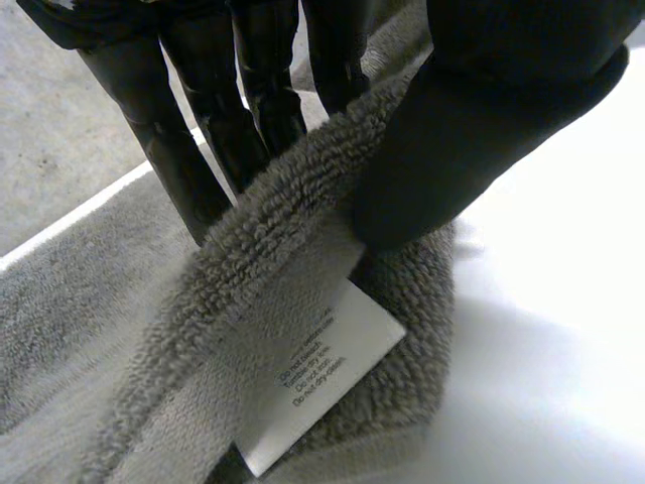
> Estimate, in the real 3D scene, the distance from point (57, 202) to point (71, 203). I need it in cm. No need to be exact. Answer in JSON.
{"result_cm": 2}
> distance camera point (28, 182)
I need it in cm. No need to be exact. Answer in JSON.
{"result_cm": 57}
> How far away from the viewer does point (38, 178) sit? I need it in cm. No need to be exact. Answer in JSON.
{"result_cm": 58}
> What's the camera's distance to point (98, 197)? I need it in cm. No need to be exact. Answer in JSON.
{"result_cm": 61}
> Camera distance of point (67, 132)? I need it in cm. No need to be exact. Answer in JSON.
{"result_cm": 60}
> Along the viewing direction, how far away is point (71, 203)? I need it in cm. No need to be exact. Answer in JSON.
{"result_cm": 61}
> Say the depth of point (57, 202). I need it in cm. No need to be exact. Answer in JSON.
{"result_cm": 59}
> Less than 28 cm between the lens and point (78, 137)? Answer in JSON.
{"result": false}
